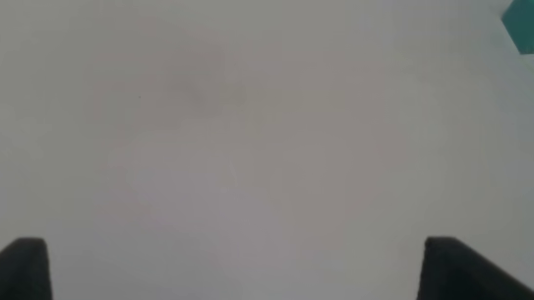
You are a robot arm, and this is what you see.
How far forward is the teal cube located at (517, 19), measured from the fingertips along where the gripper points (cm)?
approximately 35 centimetres
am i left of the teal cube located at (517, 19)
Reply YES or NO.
YES
